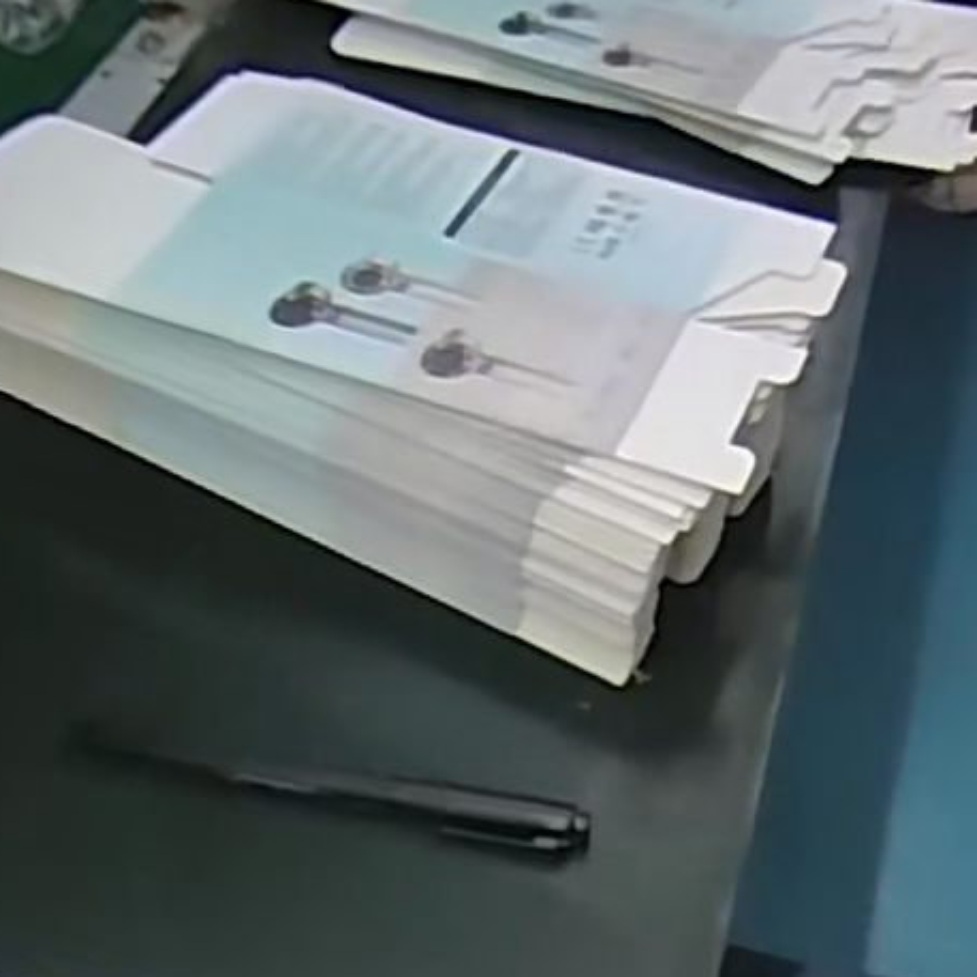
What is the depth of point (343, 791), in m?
0.39
